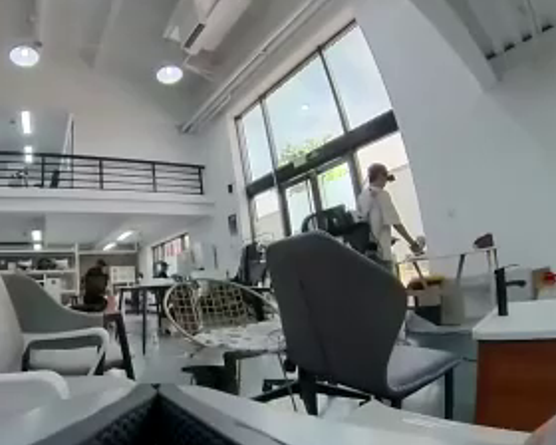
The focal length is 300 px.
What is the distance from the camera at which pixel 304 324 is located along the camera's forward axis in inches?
32.94

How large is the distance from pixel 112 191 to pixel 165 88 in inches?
100.22

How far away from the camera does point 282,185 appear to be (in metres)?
5.35

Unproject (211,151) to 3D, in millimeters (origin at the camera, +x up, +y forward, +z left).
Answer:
(1490, 6173, 1314)

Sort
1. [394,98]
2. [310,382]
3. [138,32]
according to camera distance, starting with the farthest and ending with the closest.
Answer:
[138,32], [394,98], [310,382]

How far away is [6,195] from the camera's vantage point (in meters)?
3.50

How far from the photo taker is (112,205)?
15.789 feet

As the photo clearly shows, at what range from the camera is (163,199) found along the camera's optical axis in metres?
5.57

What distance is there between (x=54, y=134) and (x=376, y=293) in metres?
5.79

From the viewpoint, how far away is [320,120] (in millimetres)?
4776

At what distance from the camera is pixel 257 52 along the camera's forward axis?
15.065 ft

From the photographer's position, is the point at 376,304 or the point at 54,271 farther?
the point at 54,271

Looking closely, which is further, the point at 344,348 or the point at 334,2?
the point at 334,2

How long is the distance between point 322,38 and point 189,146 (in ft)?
10.87

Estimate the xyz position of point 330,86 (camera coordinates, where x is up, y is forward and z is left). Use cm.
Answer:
(198.4, 455.9, -86.4)

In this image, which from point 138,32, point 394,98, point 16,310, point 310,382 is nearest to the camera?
point 16,310

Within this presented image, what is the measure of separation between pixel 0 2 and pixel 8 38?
74.0 centimetres

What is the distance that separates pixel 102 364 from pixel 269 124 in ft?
17.16

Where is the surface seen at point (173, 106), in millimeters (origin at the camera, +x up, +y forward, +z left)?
(2490, 5863, 2021)

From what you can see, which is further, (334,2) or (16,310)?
(334,2)

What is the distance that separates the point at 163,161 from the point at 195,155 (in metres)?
0.77

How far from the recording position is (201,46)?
15.433 feet

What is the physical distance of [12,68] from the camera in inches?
135.02
